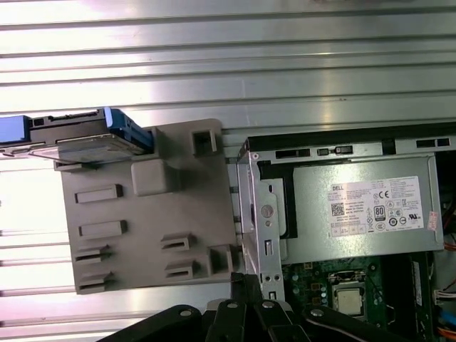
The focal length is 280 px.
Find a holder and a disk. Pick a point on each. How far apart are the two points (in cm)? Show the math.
Holder: pixel (150, 214), depth ~ 37.0 cm
Disk: pixel (86, 139), depth ~ 23.1 cm
Gap across the image ~ 8.3 cm
Depth gap = 37.0 - 23.1 = 13.9 cm
Distance = sqrt(gap across the image**2 + depth gap**2) = sqrt(8.3**2 + 13.9**2) = 16.2 cm
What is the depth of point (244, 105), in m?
0.386
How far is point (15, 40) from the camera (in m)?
0.382
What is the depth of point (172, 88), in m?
0.384
